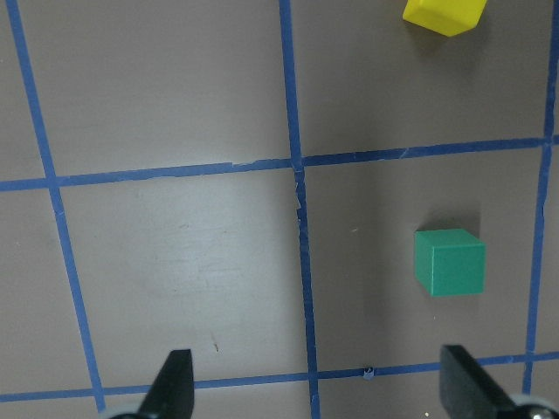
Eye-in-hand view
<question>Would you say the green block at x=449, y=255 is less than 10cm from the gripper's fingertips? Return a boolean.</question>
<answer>False</answer>
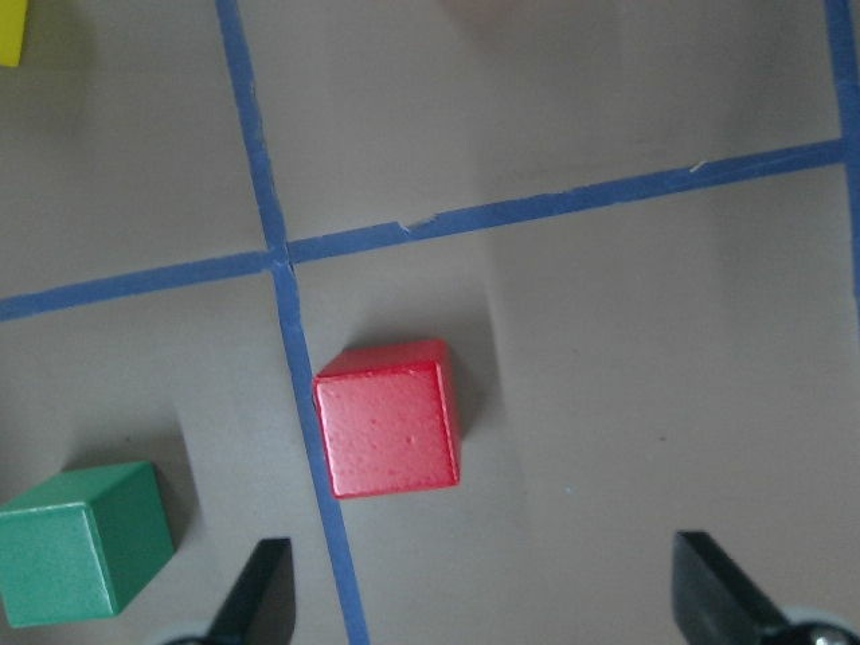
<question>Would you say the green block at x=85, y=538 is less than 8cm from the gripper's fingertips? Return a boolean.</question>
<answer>False</answer>
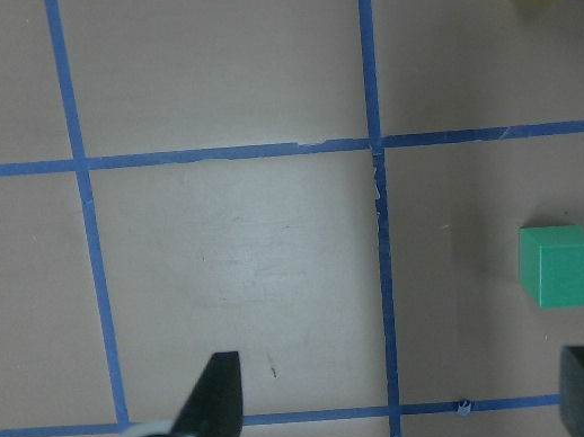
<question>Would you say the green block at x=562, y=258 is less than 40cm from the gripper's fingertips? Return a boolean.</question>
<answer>True</answer>
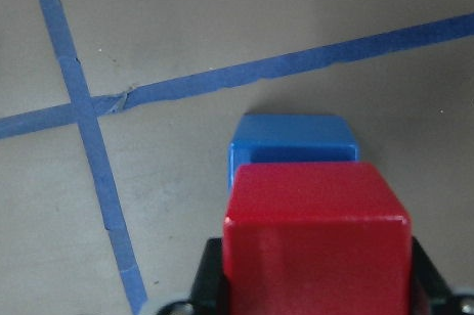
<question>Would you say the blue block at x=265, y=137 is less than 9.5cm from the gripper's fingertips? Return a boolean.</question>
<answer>True</answer>
